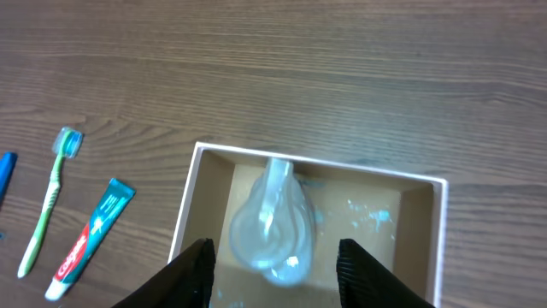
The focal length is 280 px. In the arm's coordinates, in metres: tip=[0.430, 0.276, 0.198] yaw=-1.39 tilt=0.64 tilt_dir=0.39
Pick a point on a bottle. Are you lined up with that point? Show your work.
Bottle: pixel (272, 229)
Going straight down, the gripper lands at: (284, 240)
Error right in the image ≈ -0.006 m
Error up in the image ≈ 0.005 m
Image right, in the arm's axes = (cos(yaw), sin(yaw)) = (cos(-1.39), sin(-1.39)) = (0.180, -0.984)
Image up, in the arm's axes = (-sin(yaw), cos(yaw)) = (0.984, 0.180)
Move = error right × image right + error up × image up = -0.006 × (0.180, -0.984) + 0.005 × (0.984, 0.180) = (0.004, 0.007) m
New position = tip + move = (0.430, 0.276) + (0.004, 0.007) = (0.434, 0.283) m
Distance to move = √(0.004² + 0.007²) = 0.008 m
Lined up (within 0.02 m)? 0.008 < 0.02, so yes
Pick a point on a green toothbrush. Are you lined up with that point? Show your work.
Green toothbrush: pixel (67, 144)
Going straight down, the gripper lands at: (284, 240)
Error right in the image ≈ -0.298 m
Error up in the image ≈ 0.094 m
Image right, in the arm's axes = (cos(yaw), sin(yaw)) = (cos(-1.39), sin(-1.39)) = (0.180, -0.984)
Image up, in the arm's axes = (-sin(yaw), cos(yaw)) = (0.984, 0.180)
Move = error right × image right + error up × image up = -0.298 × (0.180, -0.984) + 0.094 × (0.984, 0.180) = (0.039, 0.310) m
New position = tip + move = (0.430, 0.276) + (0.039, 0.310) = (0.469, 0.586) m
Distance to move = √(0.039² + 0.310²) = 0.312 m
Lined up (within 0.02 m)? 0.312 ≥ 0.02, so no
